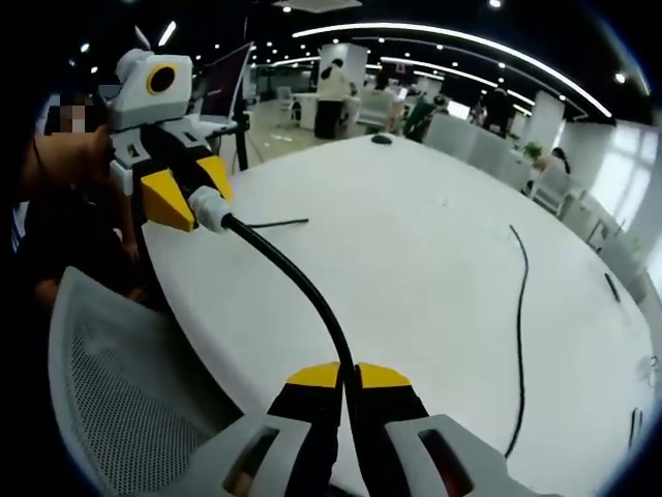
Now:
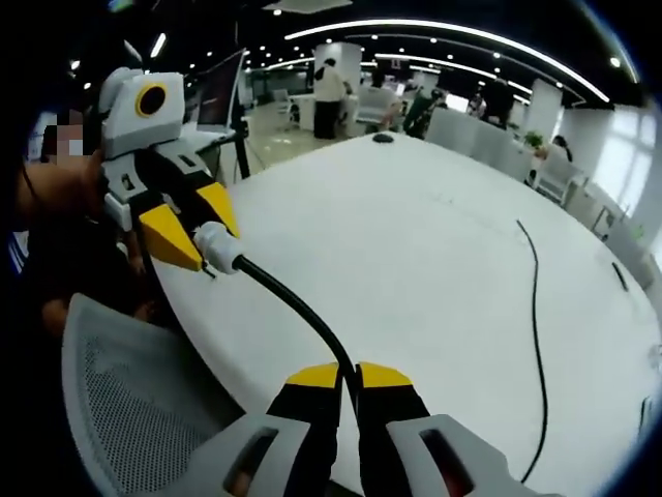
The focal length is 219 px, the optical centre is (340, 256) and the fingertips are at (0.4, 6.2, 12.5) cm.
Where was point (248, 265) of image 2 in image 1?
[236, 223]
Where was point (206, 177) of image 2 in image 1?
[206, 151]
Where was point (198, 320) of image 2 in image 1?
[190, 309]
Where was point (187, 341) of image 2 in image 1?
[177, 327]
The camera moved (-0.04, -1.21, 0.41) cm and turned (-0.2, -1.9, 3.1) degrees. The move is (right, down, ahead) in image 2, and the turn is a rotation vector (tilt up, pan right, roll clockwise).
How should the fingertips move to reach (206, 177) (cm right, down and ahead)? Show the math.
Match in image 1: (206, 151)
Lens distortion: too large to triangulate
Depth ≈ 13.3 cm
Right of the camera ≈ -10.0 cm
Down from the camera ≈ -5.9 cm
From the fingertips = (right, down, depth) - fingertips = (-10.0, -5.9, 13.3) - (0.4, 6.2, 12.5) = (-10.4, -12.1, 0.8) cm
Between the fingers? no
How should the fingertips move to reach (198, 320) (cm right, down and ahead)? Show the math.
Match in image 1: (190, 309)
Lens distortion: too large to triangulate
Depth ≈ 25.1 cm
Right of the camera ≈ -20.0 cm
Down from the camera ≈ 8.9 cm
From the fingertips = (right, down, depth) - fingertips = (-20.0, 8.9, 25.1) - (0.4, 6.2, 12.5) = (-20.4, 2.7, 12.6) cm
Between the fingers? no
